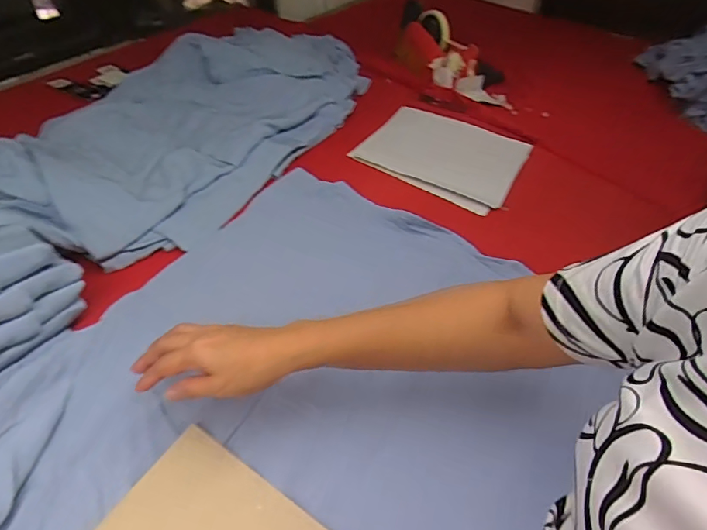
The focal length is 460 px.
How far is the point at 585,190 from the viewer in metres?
0.779

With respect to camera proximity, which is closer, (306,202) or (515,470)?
(515,470)

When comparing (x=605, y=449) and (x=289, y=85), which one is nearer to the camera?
(x=605, y=449)

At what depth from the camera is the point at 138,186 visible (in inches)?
26.56

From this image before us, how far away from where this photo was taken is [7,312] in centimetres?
46.0

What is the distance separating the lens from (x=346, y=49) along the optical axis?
1.053m

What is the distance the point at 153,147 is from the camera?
0.736 meters

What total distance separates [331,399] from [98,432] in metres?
0.232

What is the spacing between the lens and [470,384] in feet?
1.624

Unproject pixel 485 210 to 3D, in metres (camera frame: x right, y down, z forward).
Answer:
(0.205, -0.085, 0.723)

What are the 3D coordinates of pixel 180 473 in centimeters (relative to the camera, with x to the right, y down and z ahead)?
(-16.4, 19.8, 44.0)

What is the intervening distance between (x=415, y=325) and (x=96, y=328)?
0.372 m

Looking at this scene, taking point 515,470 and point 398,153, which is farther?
point 398,153

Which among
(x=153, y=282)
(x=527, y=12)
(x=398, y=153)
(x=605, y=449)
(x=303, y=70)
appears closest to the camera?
(x=605, y=449)

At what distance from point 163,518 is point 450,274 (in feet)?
1.411

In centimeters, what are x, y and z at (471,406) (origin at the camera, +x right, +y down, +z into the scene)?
(12.4, 14.8, 48.8)

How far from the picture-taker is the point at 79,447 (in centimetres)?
45.1

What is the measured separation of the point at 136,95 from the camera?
33.29 inches

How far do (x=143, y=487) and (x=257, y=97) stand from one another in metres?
0.656

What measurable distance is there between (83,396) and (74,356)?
0.170 feet

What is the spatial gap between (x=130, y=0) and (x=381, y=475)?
1508mm

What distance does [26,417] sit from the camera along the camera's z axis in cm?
45.0

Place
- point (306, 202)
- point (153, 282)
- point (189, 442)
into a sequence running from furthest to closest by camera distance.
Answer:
point (306, 202), point (153, 282), point (189, 442)
